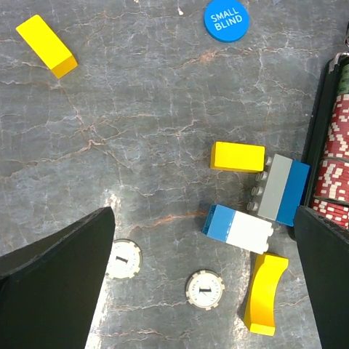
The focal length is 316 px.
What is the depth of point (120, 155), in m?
0.32
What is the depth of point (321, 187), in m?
0.31
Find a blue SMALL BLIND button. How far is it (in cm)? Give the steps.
Pixel: (227, 19)
Endpoints: (204, 20), (248, 20)
Span in pixels = 248 - 204 = 44 px
Actual span ≈ 5.0 cm
Distance = focal length · actual span / span in pixels = 316 · 5.0 / 44 = 35.9 cm
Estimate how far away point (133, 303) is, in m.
0.31
